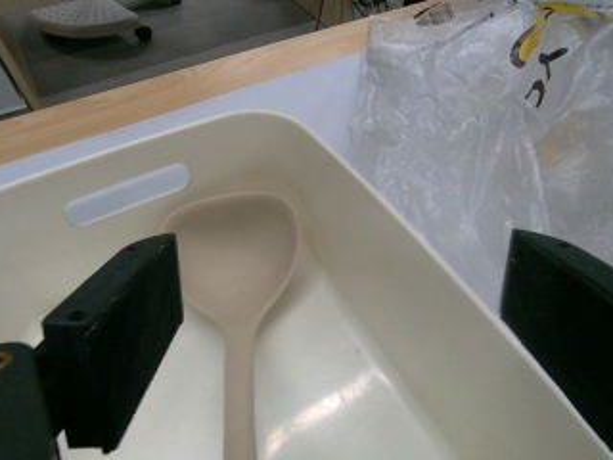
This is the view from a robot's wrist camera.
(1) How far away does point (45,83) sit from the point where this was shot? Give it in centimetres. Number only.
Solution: 145.4
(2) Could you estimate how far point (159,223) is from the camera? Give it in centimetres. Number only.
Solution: 25.9
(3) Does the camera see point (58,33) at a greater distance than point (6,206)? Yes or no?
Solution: yes
